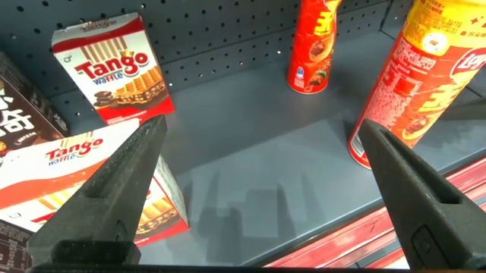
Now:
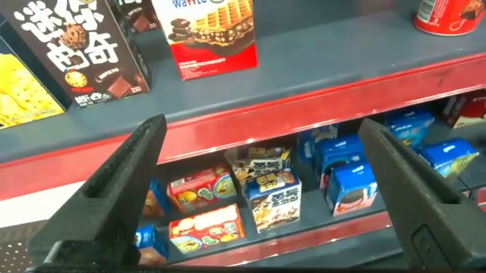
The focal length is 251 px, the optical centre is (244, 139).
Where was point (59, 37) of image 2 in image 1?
out of view
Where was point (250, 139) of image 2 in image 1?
out of view
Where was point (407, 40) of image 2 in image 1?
[340, 176]
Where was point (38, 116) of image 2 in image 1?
out of view
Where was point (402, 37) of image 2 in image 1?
[335, 171]
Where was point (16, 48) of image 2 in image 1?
out of view
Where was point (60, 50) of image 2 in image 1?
out of view
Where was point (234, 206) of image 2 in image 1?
out of view
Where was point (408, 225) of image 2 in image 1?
on the gripper
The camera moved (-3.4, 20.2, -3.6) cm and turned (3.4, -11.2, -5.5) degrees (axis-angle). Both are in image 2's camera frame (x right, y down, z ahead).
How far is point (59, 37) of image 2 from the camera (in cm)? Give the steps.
In image 1: out of view, so can't triangulate
Depth by eye ≈ 23.9 cm
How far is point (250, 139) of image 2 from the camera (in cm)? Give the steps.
In image 1: out of view, so can't triangulate
Depth by eye ≈ 28.7 cm
